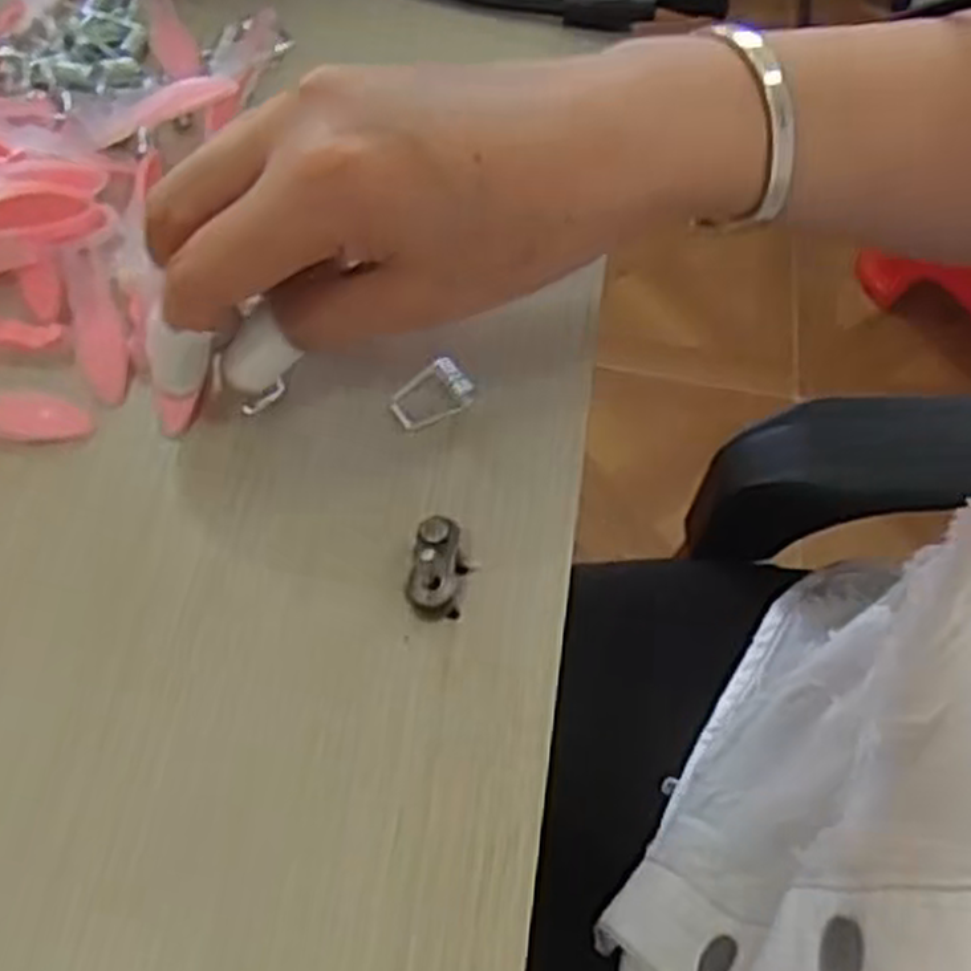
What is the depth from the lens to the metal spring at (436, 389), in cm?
30.0
